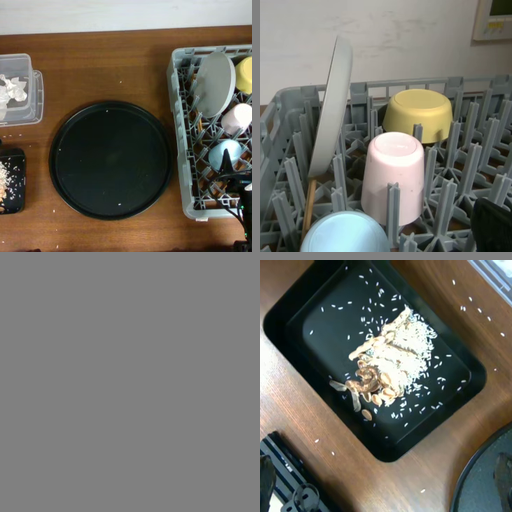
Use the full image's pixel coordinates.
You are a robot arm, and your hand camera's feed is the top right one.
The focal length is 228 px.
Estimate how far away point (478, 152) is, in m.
0.282
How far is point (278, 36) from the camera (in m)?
0.540
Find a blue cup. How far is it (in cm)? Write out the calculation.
Pixel: (346, 234)
Opposite edges: (308, 231), (384, 231)
Size in pixels = 384 - 308 = 76 px
Real size ≈ 5.4 cm
Distance = focal length * real size / size in pixels = 228 * 5.4 / 76 = 16.2 cm
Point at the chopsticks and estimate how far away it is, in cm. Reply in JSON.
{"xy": [308, 203], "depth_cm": 28.8}
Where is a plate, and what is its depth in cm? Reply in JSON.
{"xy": [333, 105], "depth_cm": 22.9}
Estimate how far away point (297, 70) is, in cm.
58.4
